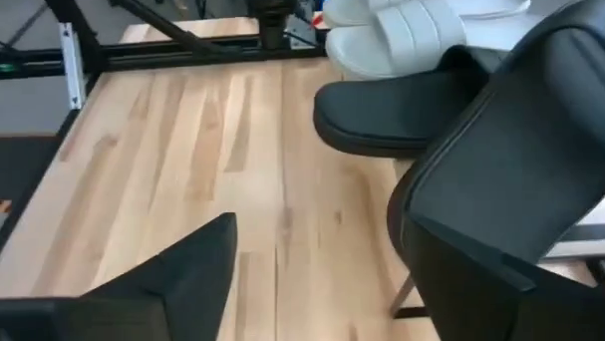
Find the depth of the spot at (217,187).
472mm
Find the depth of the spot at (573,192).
204mm
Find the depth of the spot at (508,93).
198mm
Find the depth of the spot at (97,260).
406mm
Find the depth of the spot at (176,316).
63mm
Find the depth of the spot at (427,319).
356mm
